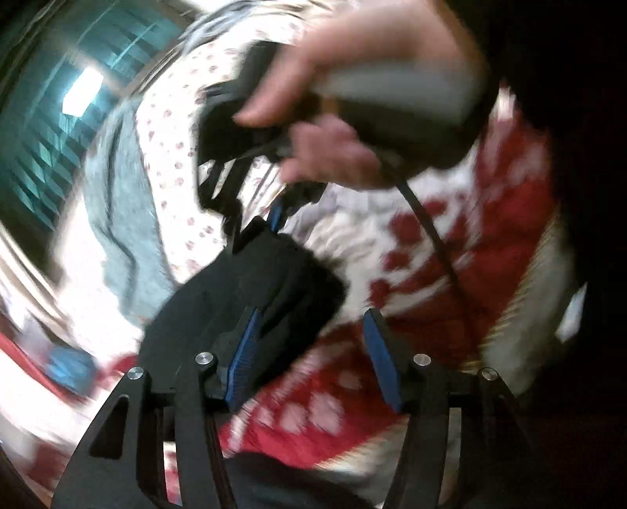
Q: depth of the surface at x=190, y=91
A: About 20.1 in from the camera.
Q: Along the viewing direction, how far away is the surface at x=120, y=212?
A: 20.9 in, roughly.
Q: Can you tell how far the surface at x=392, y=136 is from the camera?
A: Around 3.0 in.
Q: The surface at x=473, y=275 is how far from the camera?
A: 5.2 in, roughly.
